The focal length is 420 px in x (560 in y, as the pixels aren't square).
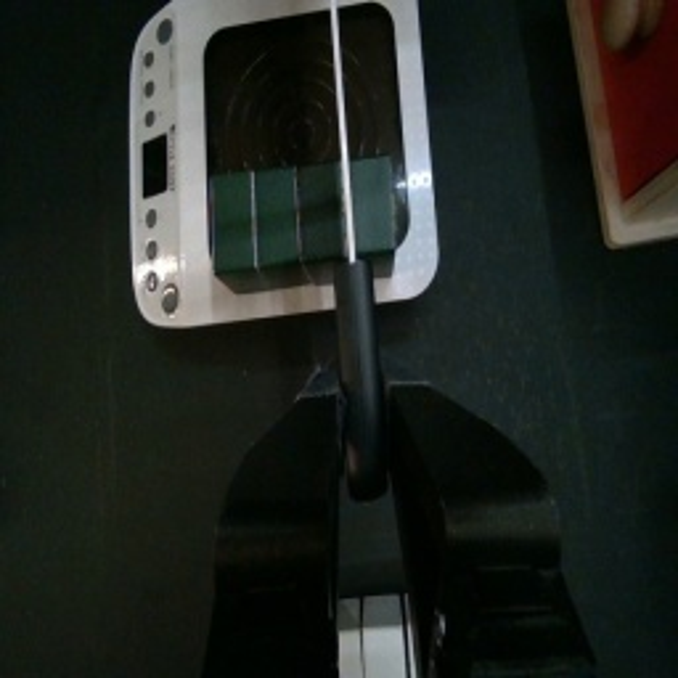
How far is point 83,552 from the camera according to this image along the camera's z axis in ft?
0.840

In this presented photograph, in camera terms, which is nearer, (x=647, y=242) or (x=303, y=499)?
(x=303, y=499)

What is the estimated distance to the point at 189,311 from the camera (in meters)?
0.226

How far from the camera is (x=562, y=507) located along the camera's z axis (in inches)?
9.11

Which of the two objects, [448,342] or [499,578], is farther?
[448,342]

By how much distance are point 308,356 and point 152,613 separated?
0.149 m

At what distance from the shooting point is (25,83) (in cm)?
30.2

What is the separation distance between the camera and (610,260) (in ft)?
0.802

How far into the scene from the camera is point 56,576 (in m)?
0.256

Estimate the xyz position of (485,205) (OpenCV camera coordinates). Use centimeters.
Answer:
(9.1, -6.2, 25.6)

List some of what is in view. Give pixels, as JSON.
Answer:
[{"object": "white kitchen scale", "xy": [181, 160]}, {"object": "dark green sushi roll", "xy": [284, 218]}, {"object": "knife", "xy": [353, 313]}]

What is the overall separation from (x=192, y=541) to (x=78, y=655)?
0.283 feet

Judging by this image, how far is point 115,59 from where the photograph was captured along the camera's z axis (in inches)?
11.62

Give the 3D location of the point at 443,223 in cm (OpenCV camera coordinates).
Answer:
(6.5, -5.4, 25.7)

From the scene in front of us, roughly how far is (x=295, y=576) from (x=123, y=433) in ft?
0.757

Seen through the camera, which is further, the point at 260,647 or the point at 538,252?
the point at 538,252

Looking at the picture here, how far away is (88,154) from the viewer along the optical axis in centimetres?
28.8

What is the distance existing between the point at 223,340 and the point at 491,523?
0.216 meters
